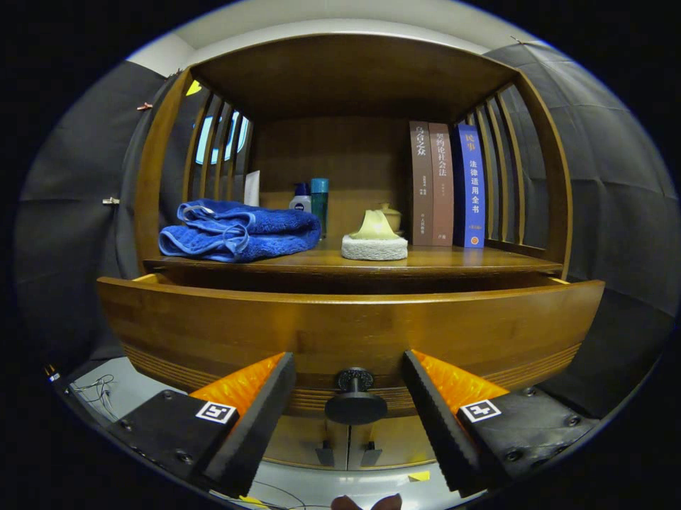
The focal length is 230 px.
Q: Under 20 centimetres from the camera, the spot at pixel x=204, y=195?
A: No
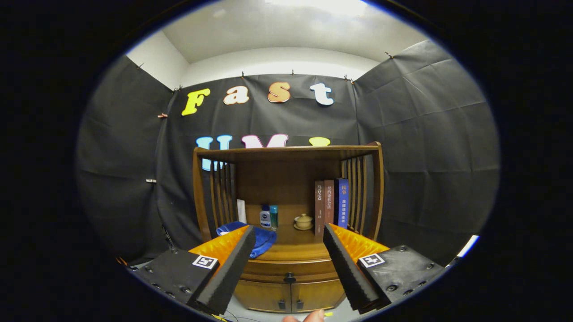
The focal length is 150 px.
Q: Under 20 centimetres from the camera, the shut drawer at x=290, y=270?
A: No
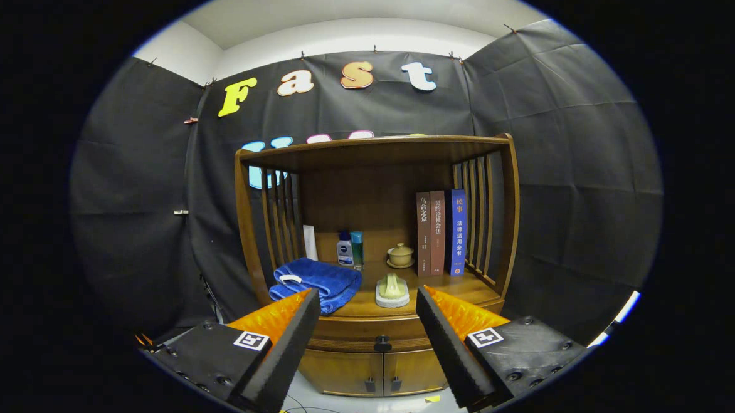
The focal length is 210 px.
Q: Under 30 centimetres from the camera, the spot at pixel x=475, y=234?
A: No
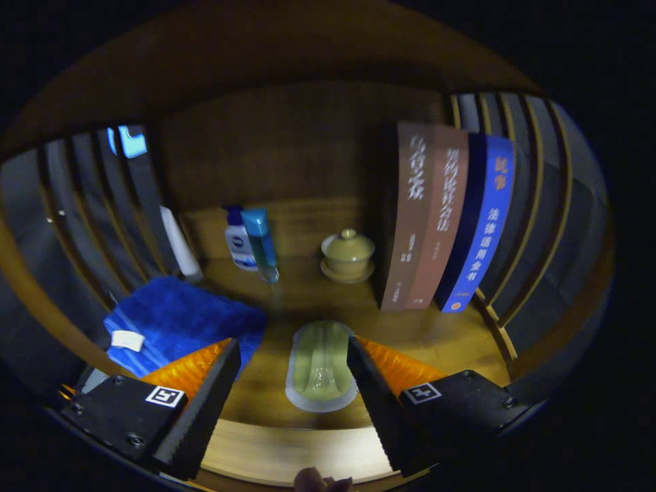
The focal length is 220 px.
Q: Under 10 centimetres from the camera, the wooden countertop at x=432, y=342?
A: No
